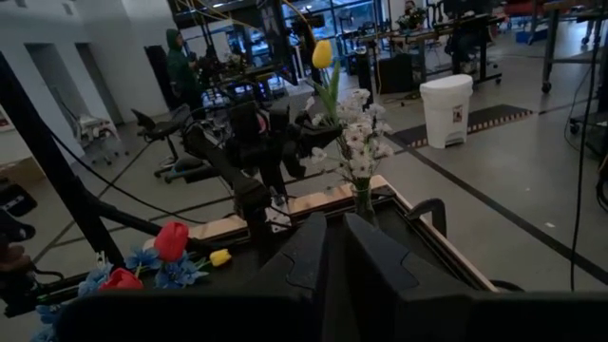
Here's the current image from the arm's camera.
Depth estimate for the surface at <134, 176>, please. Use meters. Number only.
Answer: 4.08
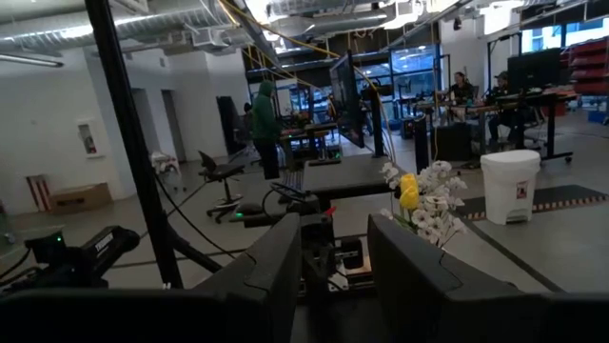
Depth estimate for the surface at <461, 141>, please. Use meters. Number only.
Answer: 4.77
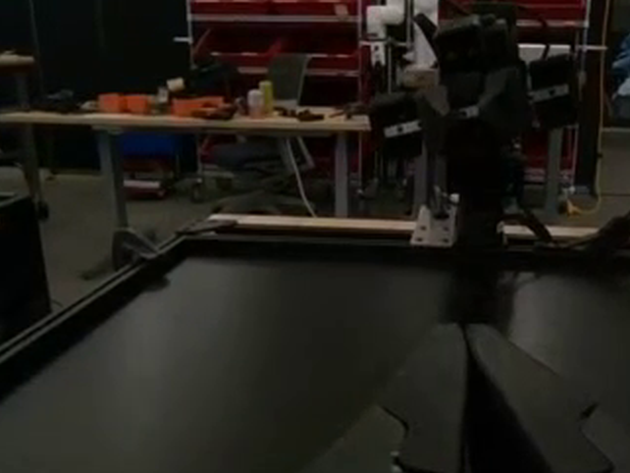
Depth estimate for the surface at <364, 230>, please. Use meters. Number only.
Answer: 0.85
